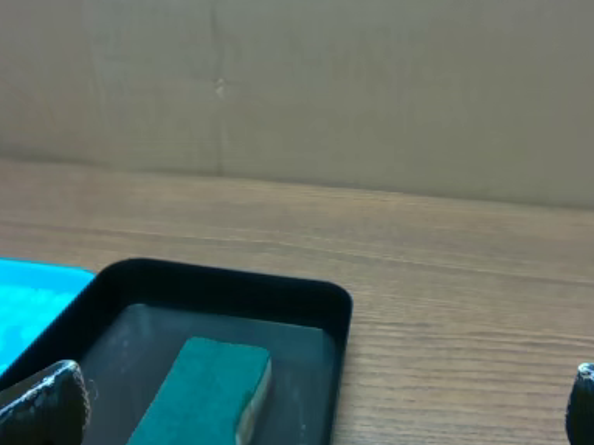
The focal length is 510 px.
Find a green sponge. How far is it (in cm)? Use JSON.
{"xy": [189, 441], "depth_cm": 25.5}
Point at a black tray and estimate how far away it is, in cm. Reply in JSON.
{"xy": [151, 303], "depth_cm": 39.4}
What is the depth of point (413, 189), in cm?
61.0
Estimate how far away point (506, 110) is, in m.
0.552
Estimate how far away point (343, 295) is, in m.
0.361
